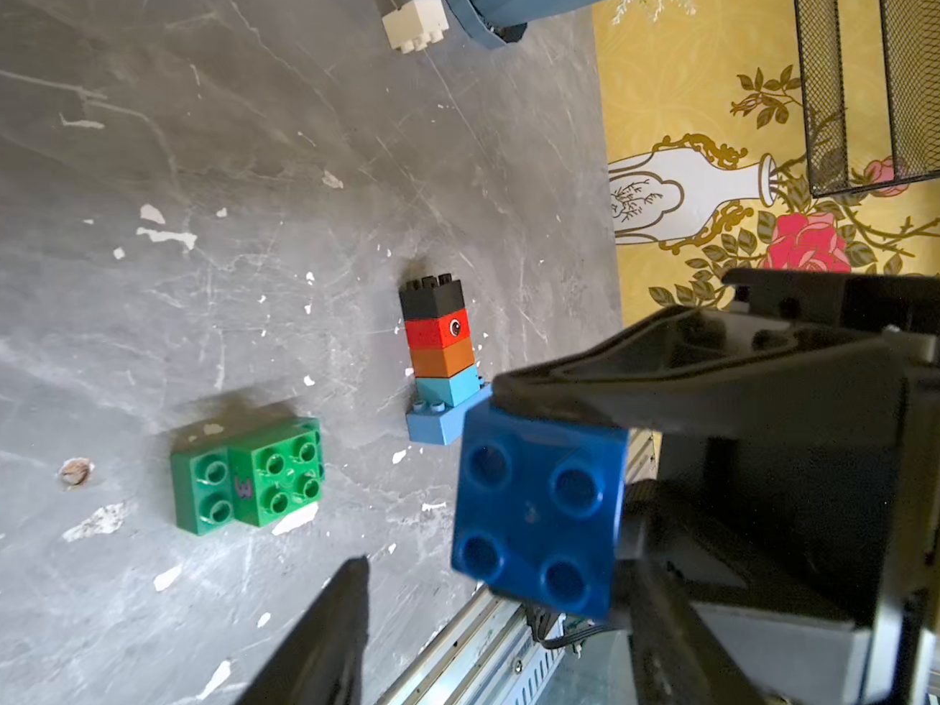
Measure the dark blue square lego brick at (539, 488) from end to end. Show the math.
Real size: about 3.4 cm
Endpoints: (527, 597), (547, 422)
Size in pixels = sqrt((547 - 527)^2 + (597 - 422)^2) = 176 px
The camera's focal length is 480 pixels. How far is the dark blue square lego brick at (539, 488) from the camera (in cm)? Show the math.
Depth = focal length * real size / size in pixels = 480 * 3.4 / 176 = 9.3 cm
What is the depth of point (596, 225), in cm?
64.2
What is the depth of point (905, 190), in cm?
58.1
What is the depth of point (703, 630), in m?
0.073
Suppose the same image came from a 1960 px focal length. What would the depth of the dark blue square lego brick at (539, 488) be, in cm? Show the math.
Depth = focal length * real size / size in pixels = 1960 * 3.4 / 176 = 37.9 cm
